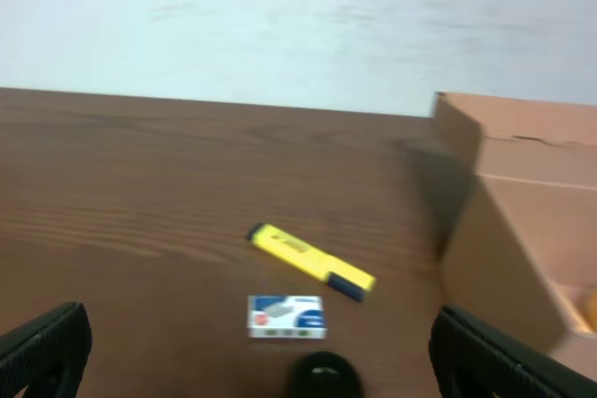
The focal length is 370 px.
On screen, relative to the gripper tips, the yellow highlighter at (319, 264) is higher.
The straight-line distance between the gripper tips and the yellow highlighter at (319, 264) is 0.225 m.
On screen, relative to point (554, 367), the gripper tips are higher.
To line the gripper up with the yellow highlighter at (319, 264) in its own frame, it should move 0.052 m to the right and 0.120 m down.
